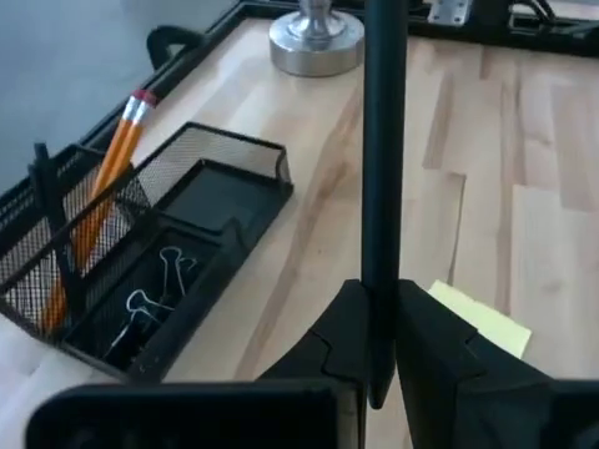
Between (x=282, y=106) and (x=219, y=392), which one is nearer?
(x=219, y=392)

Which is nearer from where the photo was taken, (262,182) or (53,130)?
(262,182)

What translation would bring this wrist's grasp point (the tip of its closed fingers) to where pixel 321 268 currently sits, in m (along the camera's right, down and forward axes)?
(-0.004, 0.015, 0.212)

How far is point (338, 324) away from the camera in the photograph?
76 millimetres

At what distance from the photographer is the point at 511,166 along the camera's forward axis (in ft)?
1.250

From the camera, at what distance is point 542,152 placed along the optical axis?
1.281 ft

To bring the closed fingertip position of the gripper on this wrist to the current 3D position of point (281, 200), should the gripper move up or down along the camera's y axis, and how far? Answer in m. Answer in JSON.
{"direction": "up", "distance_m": 0.042}

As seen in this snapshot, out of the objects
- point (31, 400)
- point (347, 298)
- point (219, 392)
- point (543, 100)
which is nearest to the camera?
point (219, 392)

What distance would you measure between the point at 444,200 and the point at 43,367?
33.1cm

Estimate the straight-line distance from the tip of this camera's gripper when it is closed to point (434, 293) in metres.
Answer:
0.204

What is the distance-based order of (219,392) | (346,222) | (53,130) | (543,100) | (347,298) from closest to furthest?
(219,392) < (347,298) < (346,222) < (543,100) < (53,130)

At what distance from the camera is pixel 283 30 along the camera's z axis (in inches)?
20.51

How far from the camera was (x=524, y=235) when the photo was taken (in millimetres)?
325

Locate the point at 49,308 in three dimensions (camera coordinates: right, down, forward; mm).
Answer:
(-152, 52, 263)

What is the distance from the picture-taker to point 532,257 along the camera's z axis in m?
0.309

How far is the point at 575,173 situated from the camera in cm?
36.7

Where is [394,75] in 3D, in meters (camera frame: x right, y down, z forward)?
(0.024, -0.037, 0.099)

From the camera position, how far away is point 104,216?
278mm

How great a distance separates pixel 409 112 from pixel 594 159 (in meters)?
0.197

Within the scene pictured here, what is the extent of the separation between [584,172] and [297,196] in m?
0.282

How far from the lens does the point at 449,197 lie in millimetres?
362

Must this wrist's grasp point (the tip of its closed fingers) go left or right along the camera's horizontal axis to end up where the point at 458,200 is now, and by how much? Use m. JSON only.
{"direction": "right", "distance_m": 0.125}

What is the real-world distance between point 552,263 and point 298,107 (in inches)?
12.33

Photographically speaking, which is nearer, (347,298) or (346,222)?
(347,298)

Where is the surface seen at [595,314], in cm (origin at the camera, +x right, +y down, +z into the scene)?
(21.5, 6.6, 26.9)

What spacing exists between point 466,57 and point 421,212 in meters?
0.298

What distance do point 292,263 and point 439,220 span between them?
0.134 m
